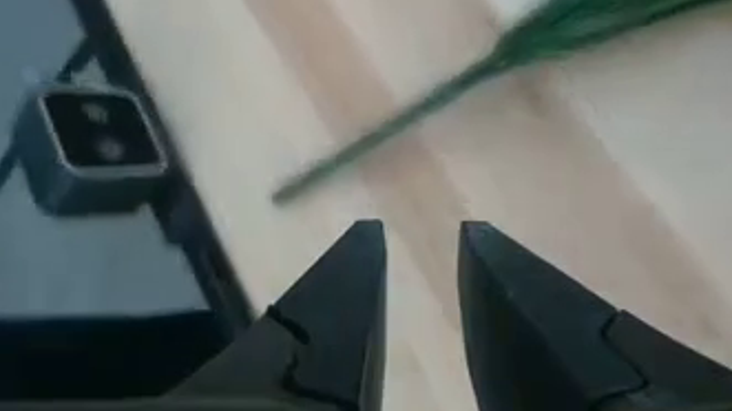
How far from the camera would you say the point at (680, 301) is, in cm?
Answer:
18.3 cm.
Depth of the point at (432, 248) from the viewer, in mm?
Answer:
226 mm.
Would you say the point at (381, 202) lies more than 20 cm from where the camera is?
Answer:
Yes.
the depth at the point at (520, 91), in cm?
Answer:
20.6 cm.
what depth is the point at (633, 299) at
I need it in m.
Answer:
0.190 m.
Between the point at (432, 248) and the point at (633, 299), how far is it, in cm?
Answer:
6.2 cm.
